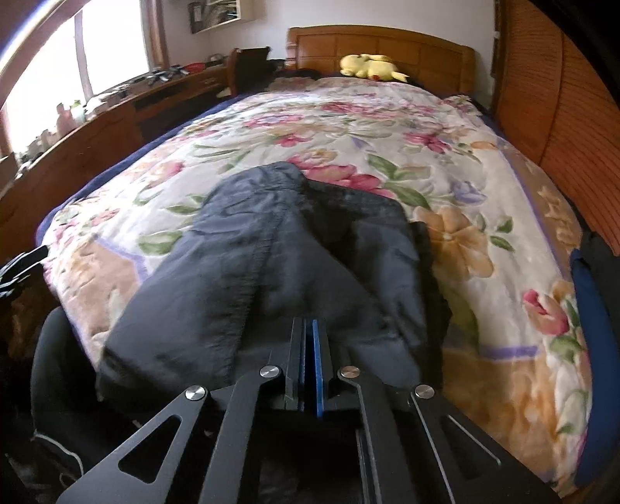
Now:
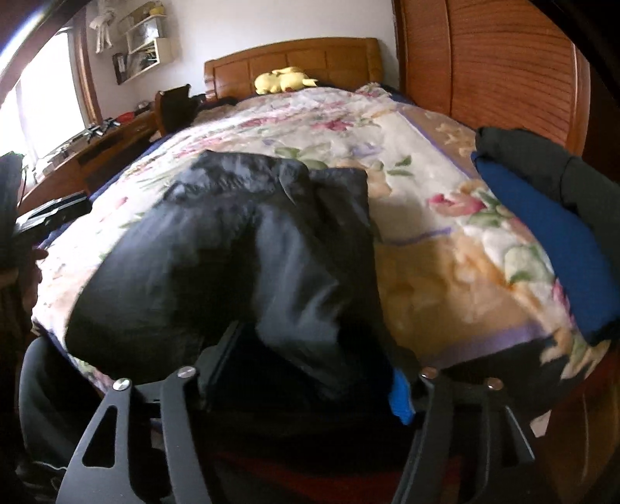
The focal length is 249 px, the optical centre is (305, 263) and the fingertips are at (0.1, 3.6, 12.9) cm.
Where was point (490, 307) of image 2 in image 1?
[534, 453]
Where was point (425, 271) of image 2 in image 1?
[504, 398]
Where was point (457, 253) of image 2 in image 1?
[533, 385]
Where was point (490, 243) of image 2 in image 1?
[560, 384]
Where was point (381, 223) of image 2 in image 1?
[481, 318]
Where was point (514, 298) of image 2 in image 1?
[553, 449]
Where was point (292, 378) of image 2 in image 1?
out of view
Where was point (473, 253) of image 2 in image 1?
[545, 392]
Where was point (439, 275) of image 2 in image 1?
[513, 406]
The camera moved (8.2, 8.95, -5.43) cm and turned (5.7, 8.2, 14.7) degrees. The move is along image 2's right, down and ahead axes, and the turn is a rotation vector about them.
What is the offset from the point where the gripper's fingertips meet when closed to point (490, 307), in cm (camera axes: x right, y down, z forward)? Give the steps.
Match in image 1: (534, 453)
Lens distortion: too large to triangulate
Estimated depth ≈ 15.6 cm
Right of the camera ≈ 15.0 cm
Down from the camera ≈ 3.6 cm
From the fingertips = (right, down, depth) − fingertips = (15.0, 3.6, 15.6) − (0.1, 3.6, 12.9) = (14.9, 0.0, 2.7) cm
Between the fingers? no
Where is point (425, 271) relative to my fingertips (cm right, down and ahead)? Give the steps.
Match in image 1: (504, 398)
Lens distortion: too large to triangulate
Estimated depth ≈ 21.3 cm
Right of the camera ≈ 11.2 cm
Down from the camera ≈ 0.7 cm
From the fingertips = (right, down, depth) − fingertips = (11.2, 0.7, 21.3) − (0.1, 3.6, 12.9) = (11.1, -2.9, 8.4) cm
Between the fingers? no
